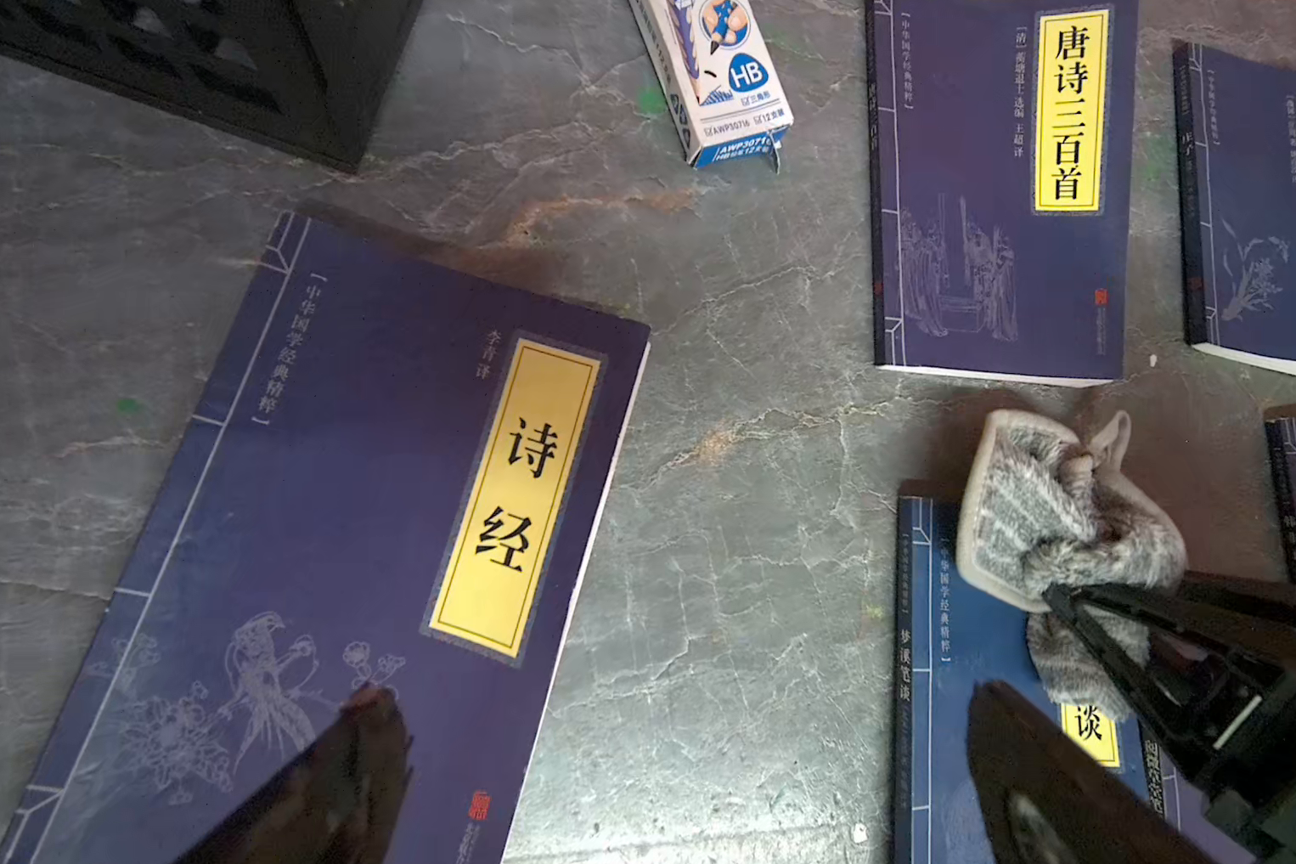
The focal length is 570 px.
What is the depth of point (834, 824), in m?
0.23
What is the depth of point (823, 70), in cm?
28.1
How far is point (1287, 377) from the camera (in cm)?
36.4
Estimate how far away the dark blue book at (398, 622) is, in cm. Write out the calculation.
True size ≈ 12.6 cm
Endpoints: (139, 539), (553, 672)
Size in pixels = √((553 − 139)² + (672 − 539)²) = 435 px
Depth = focal length × true size ÷ size in pixels = 570 × 12.6 ÷ 435 = 16.5 cm
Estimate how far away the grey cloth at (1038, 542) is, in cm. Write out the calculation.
True size ≈ 9.4 cm
Endpoints: (961, 521), (1177, 582)
Size in pixels = √((1177 − 961)² + (582 − 521)²) = 224 px
Depth = focal length × true size ÷ size in pixels = 570 × 9.4 ÷ 224 = 23.9 cm
